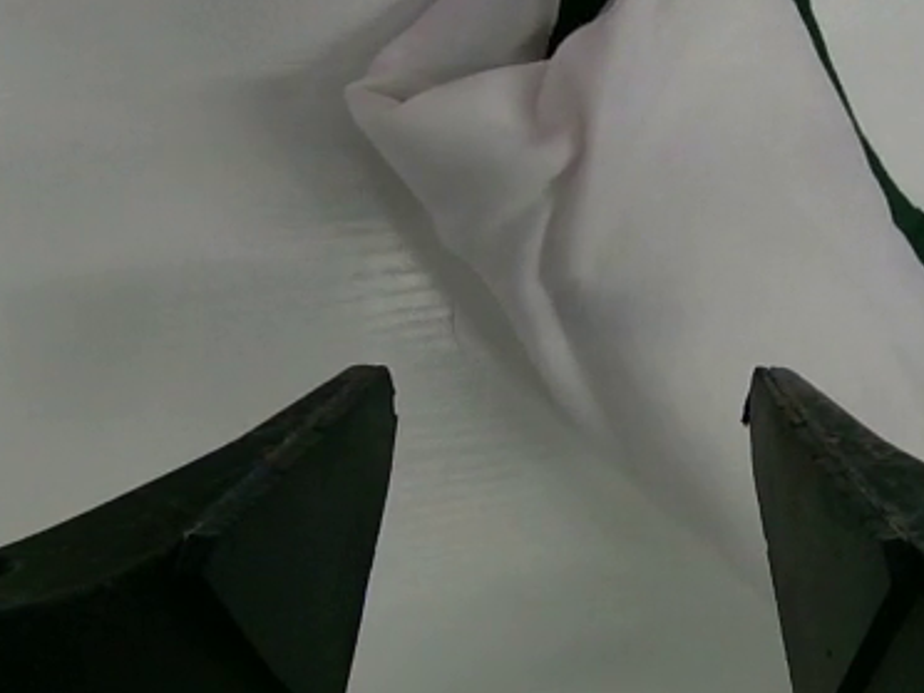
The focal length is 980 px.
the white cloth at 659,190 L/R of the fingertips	right
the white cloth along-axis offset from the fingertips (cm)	6
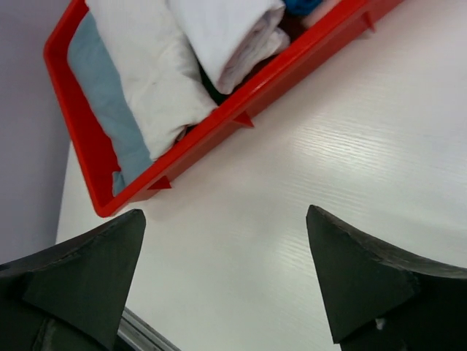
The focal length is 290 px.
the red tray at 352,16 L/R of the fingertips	right
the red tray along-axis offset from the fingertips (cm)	14
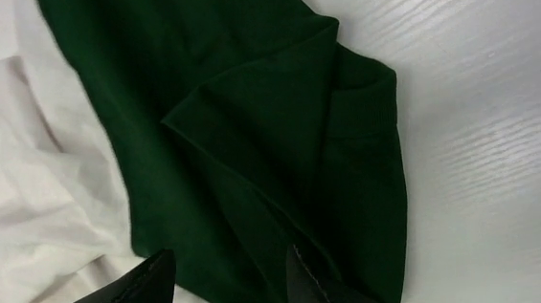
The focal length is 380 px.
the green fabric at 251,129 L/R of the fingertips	right
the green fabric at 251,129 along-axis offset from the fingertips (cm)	9
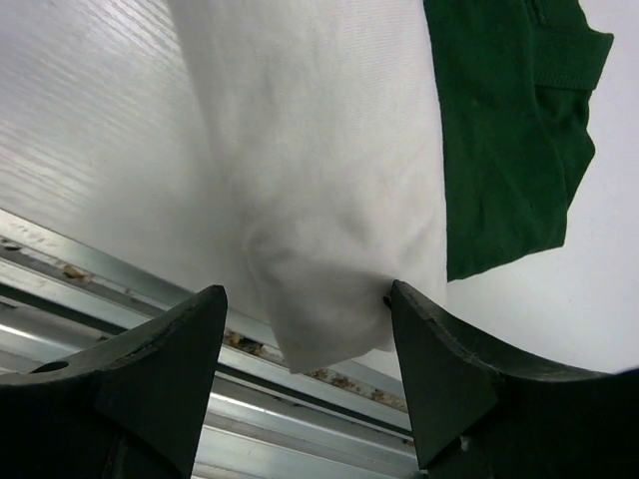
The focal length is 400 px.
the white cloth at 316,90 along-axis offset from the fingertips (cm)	5
